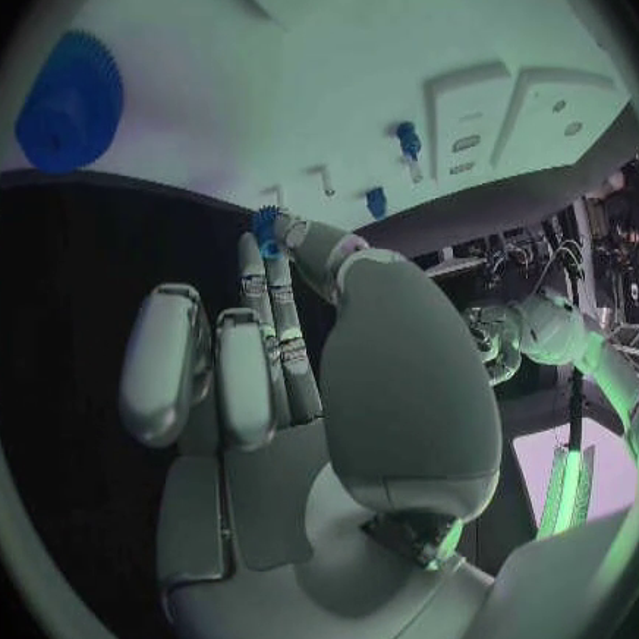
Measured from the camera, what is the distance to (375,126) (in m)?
0.10

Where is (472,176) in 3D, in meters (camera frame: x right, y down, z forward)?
(0.167, -0.123, 0.153)

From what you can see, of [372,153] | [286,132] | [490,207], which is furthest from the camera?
[490,207]

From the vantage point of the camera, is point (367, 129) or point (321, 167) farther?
point (321, 167)

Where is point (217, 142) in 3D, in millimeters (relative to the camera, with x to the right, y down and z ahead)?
(-60, -82, 88)

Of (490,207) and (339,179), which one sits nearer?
(339,179)

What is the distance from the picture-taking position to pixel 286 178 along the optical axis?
0.14 m

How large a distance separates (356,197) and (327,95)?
4.76 inches

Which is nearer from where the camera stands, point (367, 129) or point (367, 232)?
point (367, 129)

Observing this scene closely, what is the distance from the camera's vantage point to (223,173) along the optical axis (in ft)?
0.38

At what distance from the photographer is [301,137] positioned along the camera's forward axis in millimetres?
103

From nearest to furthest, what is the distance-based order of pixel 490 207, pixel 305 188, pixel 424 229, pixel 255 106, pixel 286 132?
pixel 255 106 → pixel 286 132 → pixel 305 188 → pixel 490 207 → pixel 424 229

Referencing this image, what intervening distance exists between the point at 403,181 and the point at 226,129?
0.546ft

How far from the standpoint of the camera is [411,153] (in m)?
0.10

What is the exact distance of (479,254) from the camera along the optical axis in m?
1.18

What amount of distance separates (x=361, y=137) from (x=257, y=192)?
91 millimetres

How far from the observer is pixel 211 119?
0.07 metres

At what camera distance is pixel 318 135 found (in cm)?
10.5

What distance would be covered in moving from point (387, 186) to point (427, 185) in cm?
5.1

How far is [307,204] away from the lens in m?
0.19

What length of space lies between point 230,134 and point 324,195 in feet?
0.36

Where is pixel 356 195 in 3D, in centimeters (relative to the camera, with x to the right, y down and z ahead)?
(3.9, -10.5, 19.0)

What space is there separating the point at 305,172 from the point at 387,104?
0.245 feet
